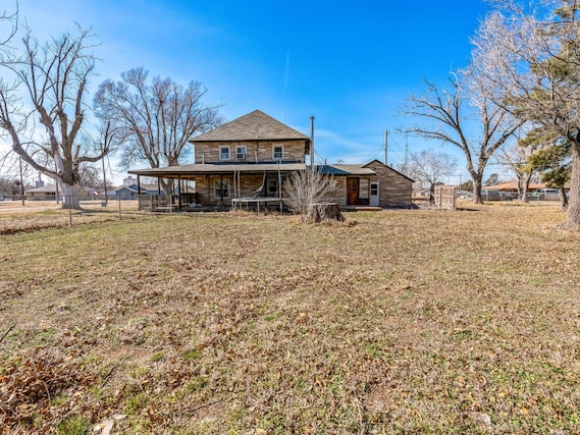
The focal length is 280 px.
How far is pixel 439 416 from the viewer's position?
195 centimetres

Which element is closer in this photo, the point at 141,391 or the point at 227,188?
the point at 141,391

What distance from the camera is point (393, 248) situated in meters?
7.18

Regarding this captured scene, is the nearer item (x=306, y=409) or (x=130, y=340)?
(x=306, y=409)

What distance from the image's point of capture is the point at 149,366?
2420mm

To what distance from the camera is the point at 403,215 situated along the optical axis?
1509 centimetres

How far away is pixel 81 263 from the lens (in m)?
5.63

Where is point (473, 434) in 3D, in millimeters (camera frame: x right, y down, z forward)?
(1163, 1379, 1808)

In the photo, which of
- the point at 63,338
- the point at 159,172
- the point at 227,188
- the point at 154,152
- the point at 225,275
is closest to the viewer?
the point at 63,338

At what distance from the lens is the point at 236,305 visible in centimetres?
373

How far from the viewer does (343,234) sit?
29.3 ft

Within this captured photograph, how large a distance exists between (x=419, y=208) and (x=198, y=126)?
81.3 feet

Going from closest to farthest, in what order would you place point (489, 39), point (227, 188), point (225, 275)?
point (225, 275), point (489, 39), point (227, 188)

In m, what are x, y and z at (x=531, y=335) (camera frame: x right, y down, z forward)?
(2.54, 1.24, 3.01)

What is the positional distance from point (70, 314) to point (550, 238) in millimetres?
11416

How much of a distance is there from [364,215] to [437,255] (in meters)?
8.30

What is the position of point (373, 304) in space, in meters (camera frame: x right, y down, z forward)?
(1.12, 1.17, 3.80)

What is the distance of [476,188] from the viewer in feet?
85.6

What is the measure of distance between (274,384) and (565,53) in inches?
471

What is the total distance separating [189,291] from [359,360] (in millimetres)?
2722

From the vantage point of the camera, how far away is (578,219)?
969 cm

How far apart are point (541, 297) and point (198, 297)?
16.0 ft

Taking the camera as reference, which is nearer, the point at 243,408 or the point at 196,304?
the point at 243,408
